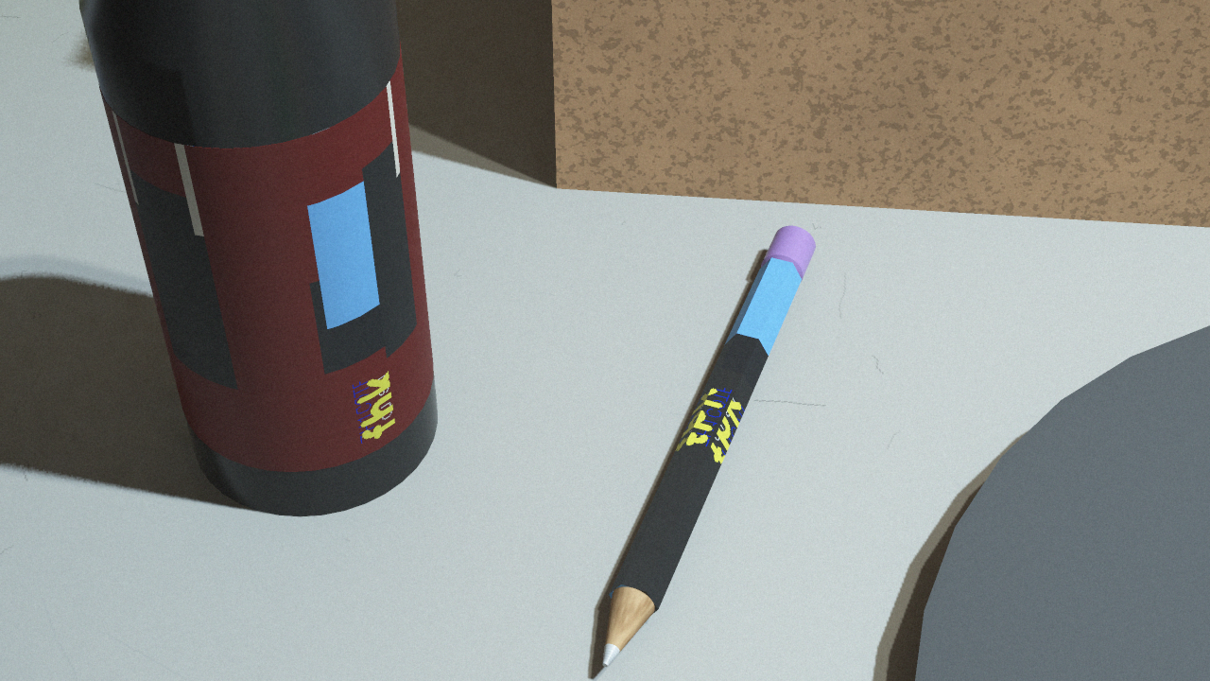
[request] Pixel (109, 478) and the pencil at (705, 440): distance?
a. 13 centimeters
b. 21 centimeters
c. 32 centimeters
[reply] a.
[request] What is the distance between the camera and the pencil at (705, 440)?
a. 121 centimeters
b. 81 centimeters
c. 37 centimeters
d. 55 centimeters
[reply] c.
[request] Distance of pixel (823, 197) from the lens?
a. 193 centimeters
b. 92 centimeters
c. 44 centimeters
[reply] c.
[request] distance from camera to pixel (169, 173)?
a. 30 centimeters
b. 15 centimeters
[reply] a.
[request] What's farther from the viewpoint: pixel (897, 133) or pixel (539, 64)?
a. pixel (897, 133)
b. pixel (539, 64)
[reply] b.
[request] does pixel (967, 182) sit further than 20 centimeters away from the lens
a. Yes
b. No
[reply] a.
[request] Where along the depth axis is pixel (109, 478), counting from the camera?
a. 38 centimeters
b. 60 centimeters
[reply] a.
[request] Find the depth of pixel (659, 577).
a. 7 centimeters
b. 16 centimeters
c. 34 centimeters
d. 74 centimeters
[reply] c.
